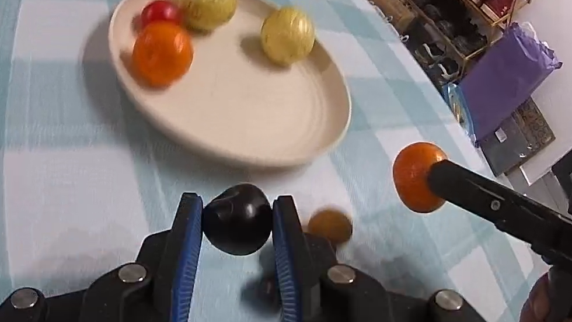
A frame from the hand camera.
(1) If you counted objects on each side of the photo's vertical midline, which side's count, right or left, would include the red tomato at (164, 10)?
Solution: left
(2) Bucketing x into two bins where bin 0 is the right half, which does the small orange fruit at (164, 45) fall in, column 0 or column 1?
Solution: column 1
